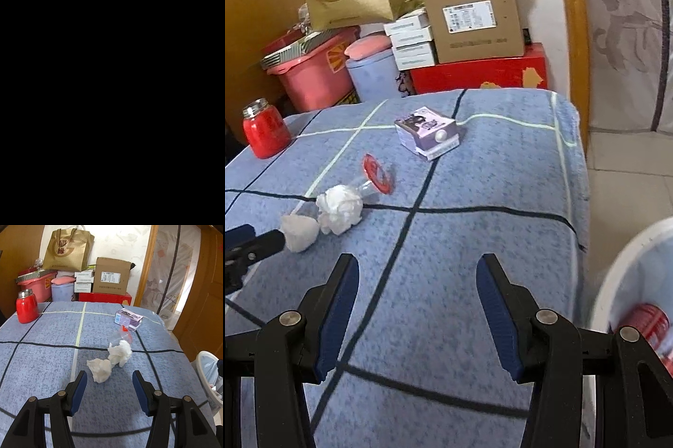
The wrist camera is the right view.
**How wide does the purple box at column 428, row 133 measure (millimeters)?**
81 mm.

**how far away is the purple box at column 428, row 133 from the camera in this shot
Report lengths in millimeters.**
327 mm.

